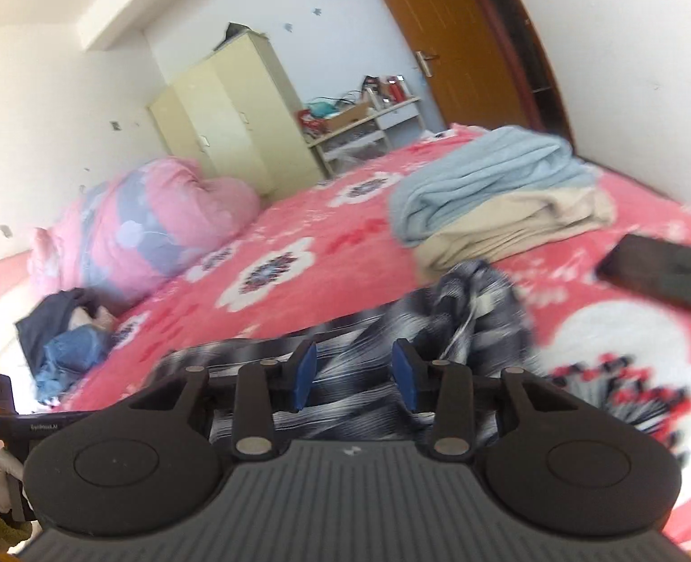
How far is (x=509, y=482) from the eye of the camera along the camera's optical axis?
0.149 feet

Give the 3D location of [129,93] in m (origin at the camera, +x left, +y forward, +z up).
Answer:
(1.833, 2.050, 1.565)

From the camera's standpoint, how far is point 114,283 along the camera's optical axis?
40.70 inches

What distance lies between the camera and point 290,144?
2.231m

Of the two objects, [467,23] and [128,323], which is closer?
[128,323]

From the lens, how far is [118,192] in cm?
112.9

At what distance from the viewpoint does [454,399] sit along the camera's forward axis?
73 millimetres

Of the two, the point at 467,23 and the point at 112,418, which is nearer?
the point at 112,418

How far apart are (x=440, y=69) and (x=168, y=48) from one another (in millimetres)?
2454

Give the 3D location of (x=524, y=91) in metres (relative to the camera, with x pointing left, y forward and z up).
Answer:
(-1.334, 1.944, 1.416)

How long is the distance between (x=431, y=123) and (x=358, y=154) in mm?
565

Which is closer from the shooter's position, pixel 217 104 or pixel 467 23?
pixel 467 23

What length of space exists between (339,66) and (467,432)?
269.8cm

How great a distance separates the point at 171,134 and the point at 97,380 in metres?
2.356

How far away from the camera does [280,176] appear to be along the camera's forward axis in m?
2.336

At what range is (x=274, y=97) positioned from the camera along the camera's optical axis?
2.108 meters

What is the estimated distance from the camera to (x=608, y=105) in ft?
3.114

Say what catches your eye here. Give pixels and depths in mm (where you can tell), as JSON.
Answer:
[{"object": "black phone-like slab", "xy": [661, 272]}, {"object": "folded light blue cloth", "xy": [486, 177], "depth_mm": 325}]
